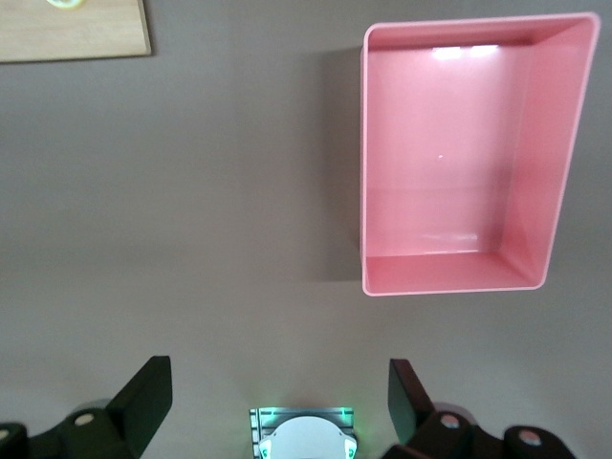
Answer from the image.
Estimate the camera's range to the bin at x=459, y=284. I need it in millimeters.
About 492 mm.

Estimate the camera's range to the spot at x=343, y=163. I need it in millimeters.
About 525 mm.

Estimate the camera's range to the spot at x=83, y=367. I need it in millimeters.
About 658 mm.

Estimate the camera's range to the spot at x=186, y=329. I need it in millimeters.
About 627 mm.

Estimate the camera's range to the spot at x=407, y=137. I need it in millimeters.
About 509 mm.

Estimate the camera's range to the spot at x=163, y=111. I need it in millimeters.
About 500 mm.

